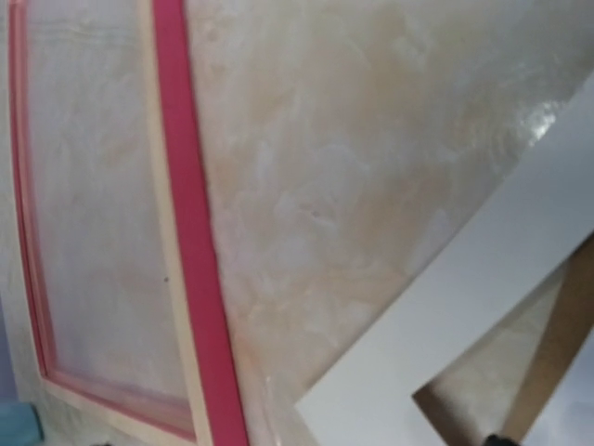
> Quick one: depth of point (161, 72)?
223 millimeters
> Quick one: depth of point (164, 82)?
223 millimeters
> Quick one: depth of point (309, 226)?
180 millimeters
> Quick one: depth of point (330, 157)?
171 millimeters
